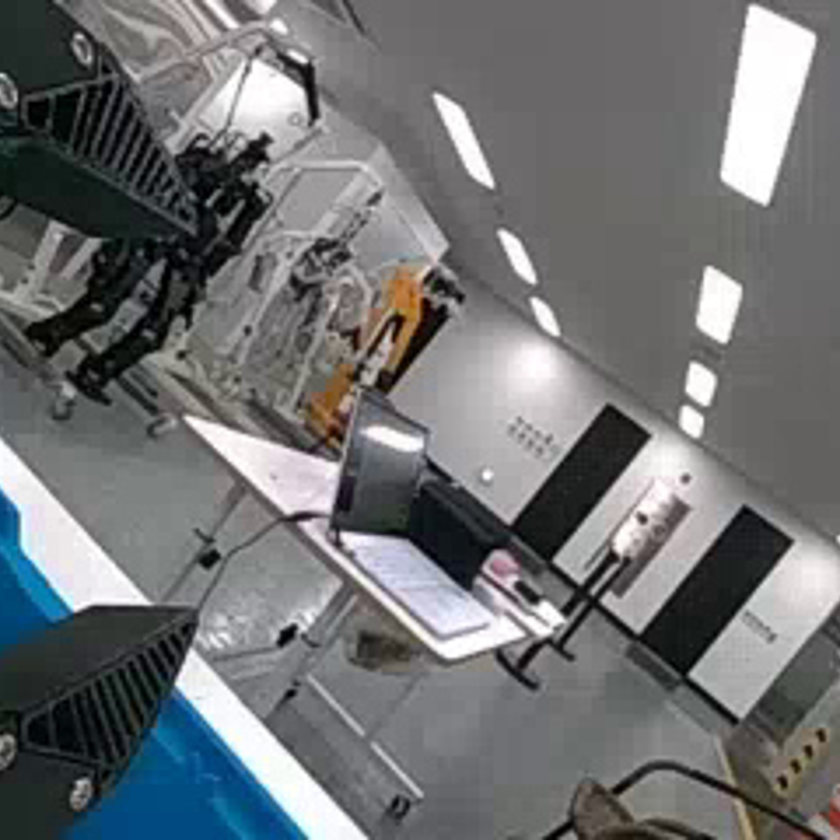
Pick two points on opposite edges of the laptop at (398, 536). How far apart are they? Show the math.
True size ≈ 37.3 cm
Edges: (353, 408), (434, 635)
Size in pixels = √((434 - 353)² + (635 - 408)²) = 241 px
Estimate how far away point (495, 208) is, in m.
6.427
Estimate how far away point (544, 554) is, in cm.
839.3
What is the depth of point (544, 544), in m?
8.356
